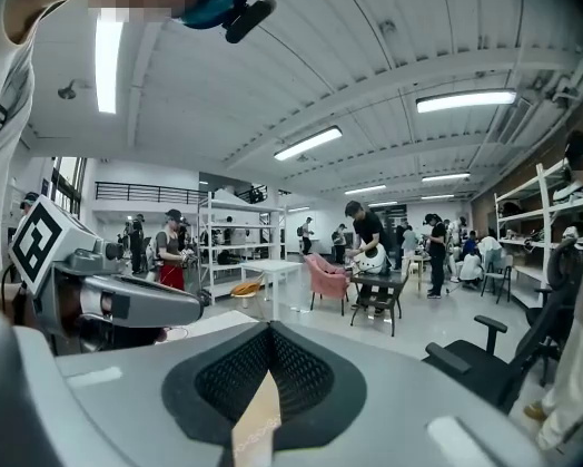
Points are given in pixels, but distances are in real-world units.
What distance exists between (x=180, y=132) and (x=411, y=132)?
3.926 m

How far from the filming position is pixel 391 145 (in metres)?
3.050

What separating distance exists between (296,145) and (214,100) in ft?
4.322

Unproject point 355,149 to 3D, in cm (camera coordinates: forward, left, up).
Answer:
(332.3, -136.1, 174.7)

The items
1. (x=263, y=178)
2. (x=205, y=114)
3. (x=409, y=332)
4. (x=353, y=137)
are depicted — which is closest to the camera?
(x=409, y=332)

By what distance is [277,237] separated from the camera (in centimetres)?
434.1

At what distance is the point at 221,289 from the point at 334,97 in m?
3.500

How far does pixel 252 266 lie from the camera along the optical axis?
246.4 cm

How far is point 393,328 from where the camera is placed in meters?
1.643

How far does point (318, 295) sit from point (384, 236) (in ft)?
5.297

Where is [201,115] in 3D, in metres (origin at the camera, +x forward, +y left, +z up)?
(1.947, 1.223, 1.712)

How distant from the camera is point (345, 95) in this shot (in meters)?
1.696

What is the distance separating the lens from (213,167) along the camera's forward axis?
344.0cm

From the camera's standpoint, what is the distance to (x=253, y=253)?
5562mm

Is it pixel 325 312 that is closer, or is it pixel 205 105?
pixel 205 105

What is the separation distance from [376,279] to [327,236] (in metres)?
3.578

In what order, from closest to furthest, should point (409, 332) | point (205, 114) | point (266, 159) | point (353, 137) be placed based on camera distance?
point (409, 332) → point (205, 114) → point (353, 137) → point (266, 159)

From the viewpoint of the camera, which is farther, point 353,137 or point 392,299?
point 353,137

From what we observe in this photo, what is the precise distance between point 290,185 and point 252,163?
4.876ft

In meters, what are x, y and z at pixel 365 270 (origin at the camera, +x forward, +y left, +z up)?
(2.225, -1.022, -0.492)

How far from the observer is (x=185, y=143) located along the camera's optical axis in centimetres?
253.9

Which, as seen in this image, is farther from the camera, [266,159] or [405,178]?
[405,178]

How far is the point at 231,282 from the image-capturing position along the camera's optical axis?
3.371 meters
